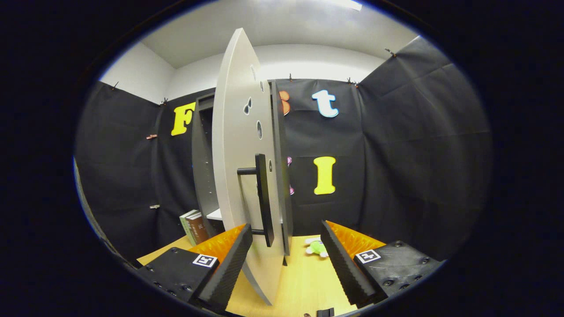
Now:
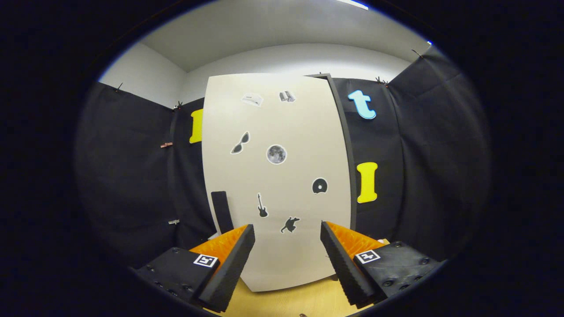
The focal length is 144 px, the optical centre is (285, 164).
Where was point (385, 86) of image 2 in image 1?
[355, 86]
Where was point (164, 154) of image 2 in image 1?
[149, 144]
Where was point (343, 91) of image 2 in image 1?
[308, 91]
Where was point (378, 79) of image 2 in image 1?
[349, 79]
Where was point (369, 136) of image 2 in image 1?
[329, 133]
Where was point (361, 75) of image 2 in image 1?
[331, 76]
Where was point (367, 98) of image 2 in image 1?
[332, 98]
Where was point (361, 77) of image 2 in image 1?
[330, 78]
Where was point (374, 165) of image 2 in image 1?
[332, 160]
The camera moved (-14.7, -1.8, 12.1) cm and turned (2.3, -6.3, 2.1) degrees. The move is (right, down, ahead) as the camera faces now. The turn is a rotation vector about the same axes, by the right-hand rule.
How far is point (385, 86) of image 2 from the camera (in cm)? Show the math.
Same point in image 1: (355, 86)
Lens distortion: too large to triangulate
Depth ~ 82.9 cm
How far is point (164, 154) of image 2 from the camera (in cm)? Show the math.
Same point in image 1: (149, 144)
Lens distortion: too large to triangulate
Depth ~ 86.8 cm
